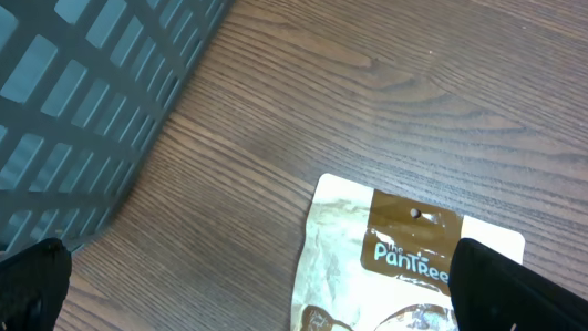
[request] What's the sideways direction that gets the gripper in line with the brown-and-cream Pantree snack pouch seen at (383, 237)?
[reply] right
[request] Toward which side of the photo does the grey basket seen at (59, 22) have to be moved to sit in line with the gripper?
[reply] right
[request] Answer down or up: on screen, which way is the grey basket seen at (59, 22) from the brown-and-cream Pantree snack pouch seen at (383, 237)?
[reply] up
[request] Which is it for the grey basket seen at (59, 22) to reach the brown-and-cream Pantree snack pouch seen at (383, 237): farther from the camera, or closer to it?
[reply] farther
